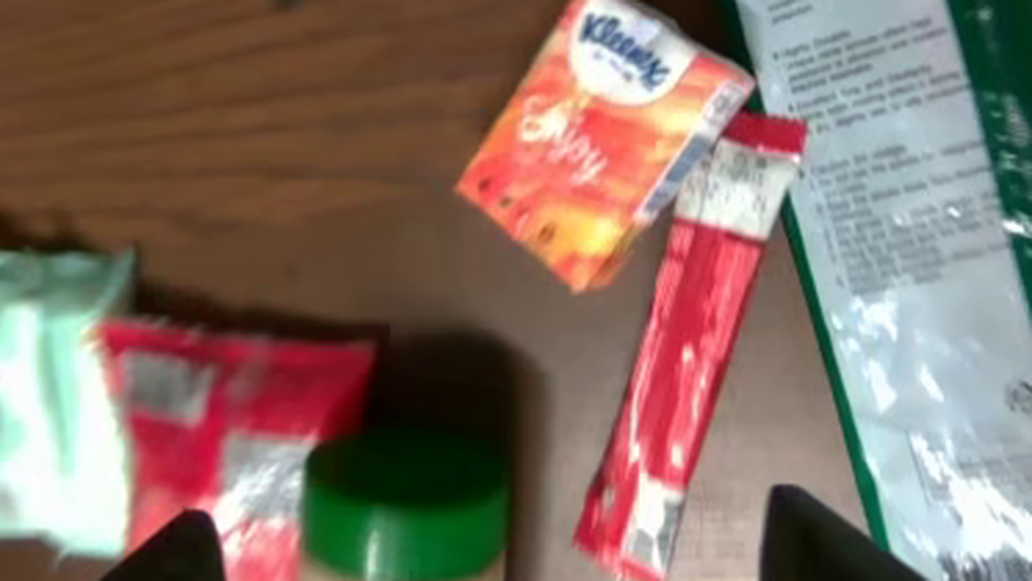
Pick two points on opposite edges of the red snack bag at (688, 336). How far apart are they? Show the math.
Actual size ≈ 15.1 cm
Endpoints: (613, 571), (759, 118)
Size in the image = √((759 - 613)² + (571 - 118)²) = 476 px
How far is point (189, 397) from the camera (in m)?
0.32
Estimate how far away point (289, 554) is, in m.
0.31
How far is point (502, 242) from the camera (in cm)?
29.8
